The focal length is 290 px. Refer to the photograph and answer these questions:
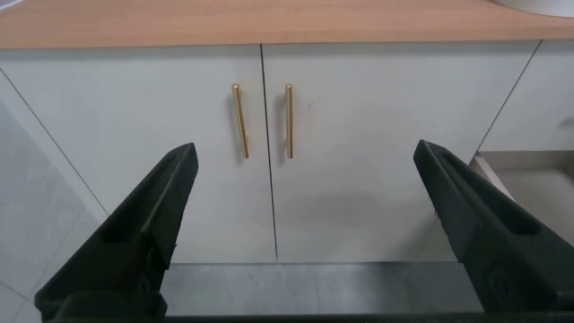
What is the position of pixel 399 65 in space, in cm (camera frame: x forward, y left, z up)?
(44.6, -17.4, 15.1)

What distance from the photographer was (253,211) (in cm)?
70.9

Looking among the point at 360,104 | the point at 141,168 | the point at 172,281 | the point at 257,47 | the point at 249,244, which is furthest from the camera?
the point at 172,281

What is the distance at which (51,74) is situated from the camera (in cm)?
45.0

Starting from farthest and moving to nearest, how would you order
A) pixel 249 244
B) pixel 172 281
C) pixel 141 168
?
pixel 172 281 > pixel 249 244 > pixel 141 168

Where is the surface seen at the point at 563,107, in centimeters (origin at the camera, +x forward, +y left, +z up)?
(51.5, -49.3, 10.0)

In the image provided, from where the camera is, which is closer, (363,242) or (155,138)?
(155,138)

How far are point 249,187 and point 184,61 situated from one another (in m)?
0.299

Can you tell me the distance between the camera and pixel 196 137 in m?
0.543

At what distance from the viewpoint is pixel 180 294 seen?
0.942 meters

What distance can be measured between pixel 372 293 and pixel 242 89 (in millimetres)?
799

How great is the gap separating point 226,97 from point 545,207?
2.568ft

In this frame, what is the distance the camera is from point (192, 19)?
1.404ft

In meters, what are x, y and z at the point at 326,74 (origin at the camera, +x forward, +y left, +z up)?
(0.457, -0.063, 0.139)

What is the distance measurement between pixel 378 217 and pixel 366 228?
0.051 m

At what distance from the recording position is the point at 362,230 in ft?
2.552

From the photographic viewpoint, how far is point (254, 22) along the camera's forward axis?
0.418 m

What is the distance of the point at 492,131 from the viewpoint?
0.552 metres

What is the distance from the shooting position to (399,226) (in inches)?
30.33

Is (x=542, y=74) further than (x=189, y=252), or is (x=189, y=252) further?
(x=189, y=252)

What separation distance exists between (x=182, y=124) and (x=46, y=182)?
314 mm

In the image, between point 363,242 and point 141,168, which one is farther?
point 363,242

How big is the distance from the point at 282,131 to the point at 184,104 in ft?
0.569
